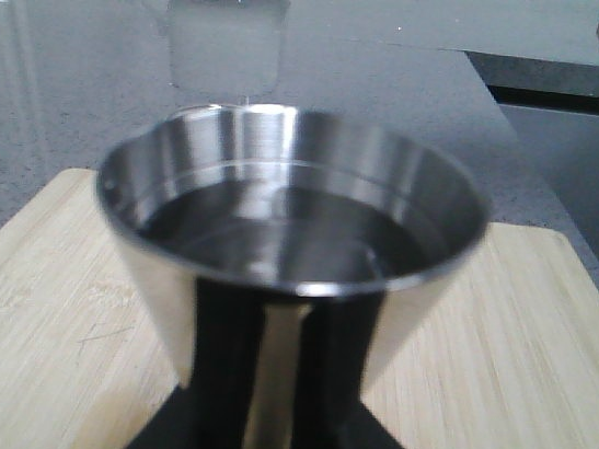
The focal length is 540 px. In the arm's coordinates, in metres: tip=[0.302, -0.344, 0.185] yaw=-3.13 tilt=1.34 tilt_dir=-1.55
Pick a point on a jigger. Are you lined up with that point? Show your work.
Jigger: at (290, 251)
Spot straight below the gripper: (261, 394)
Gap right in the image ≈ 0.004 m
Gap up in the image ≈ -0.008 m, after correcting for the viewing angle (in raw pixels, the point is above the landing spot)
Image right, in the arm's axes = (cos(yaw), sin(yaw)) = (cos(-3.13), sin(-3.13)) = (-1.000, -0.012)
Image up, in the arm's axes = (-sin(yaw), cos(yaw)) = (0.012, -1.000)
Move = gap right × image right + gap up × image up = 0.004 × (-1.000, -0.012) + (-0.008) × (0.012, -1.000) = (-0.004, 0.008) m
New position = tip + move = (0.302, -0.344) + (-0.004, 0.008) = (0.298, -0.336) m
Length of the move = √((-0.004)² + 0.008²) = 0.009 m
Lined up (within 0.02 m)? 0.009 < 0.02, so yes
